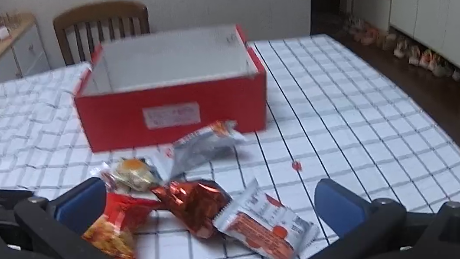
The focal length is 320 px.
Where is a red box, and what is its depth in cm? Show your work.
Location: (148, 90)
Edge pixels: (74, 100), (265, 74)
Apparent size = √((265 − 74)² + (100 − 74)²) = 193 px
Physical size ≈ 27.2 cm
Distance from the camera = focal length × physical size / apparent size = 320 × 27.2 / 193 = 45.1 cm
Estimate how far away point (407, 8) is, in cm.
215.2
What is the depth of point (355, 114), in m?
0.513
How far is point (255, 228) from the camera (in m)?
0.303
